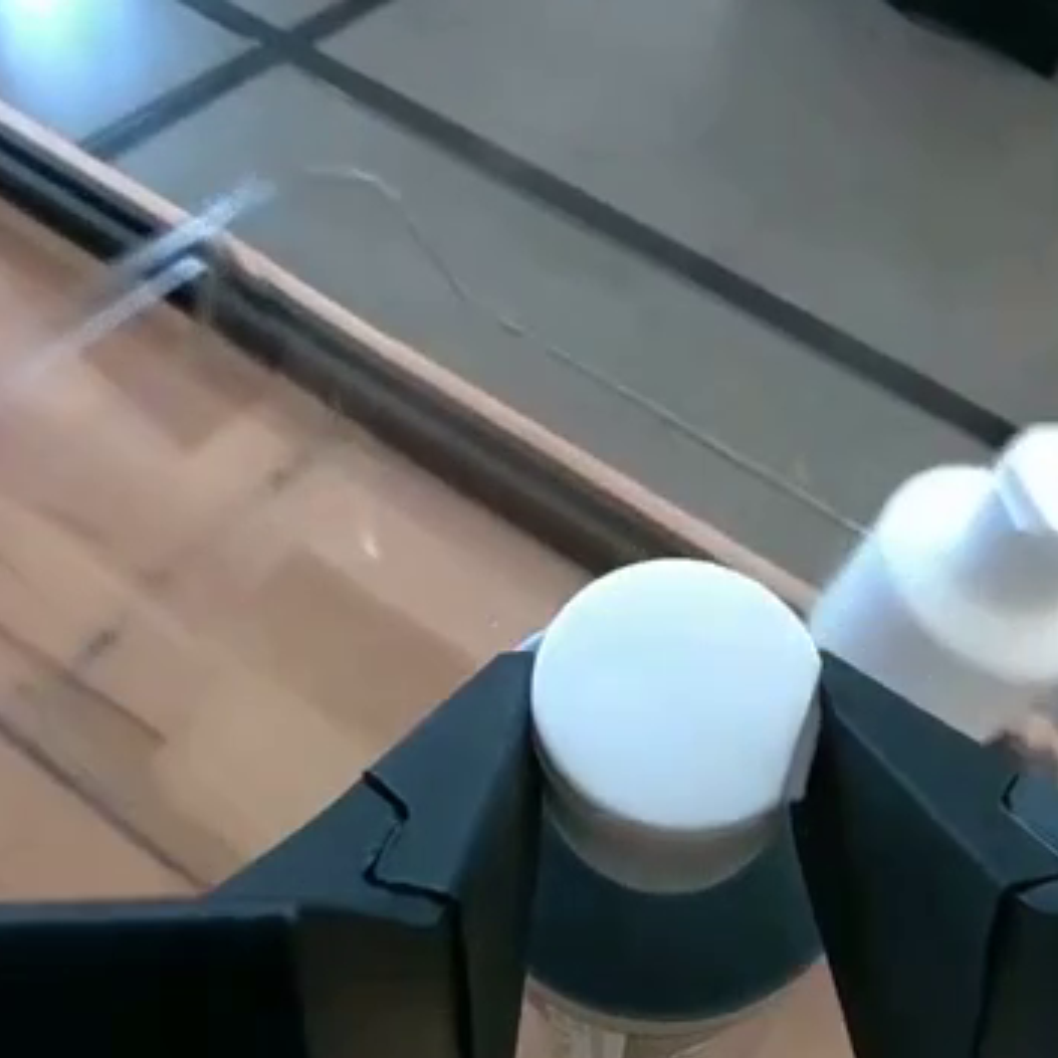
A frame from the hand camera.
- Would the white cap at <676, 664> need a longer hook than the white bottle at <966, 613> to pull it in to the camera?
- no
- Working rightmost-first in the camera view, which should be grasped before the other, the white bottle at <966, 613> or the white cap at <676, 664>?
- the white bottle
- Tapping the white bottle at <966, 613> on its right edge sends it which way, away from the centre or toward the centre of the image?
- toward the centre
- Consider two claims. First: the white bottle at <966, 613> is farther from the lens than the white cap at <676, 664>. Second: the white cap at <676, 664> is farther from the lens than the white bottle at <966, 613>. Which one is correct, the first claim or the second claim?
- the first claim
